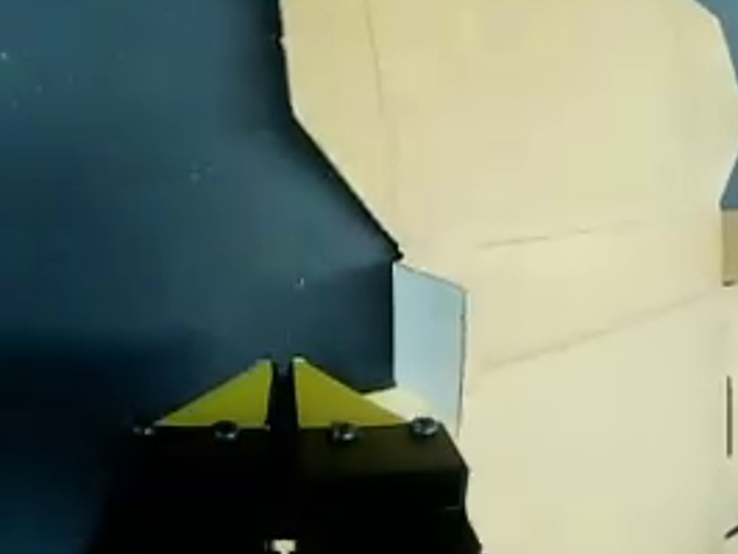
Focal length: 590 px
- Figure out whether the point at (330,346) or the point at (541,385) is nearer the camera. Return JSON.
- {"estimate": "point at (330,346)"}
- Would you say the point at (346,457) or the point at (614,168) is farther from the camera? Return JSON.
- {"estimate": "point at (614,168)"}
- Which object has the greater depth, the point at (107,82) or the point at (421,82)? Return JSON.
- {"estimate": "point at (421,82)"}
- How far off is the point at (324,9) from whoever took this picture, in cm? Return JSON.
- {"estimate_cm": 16.1}
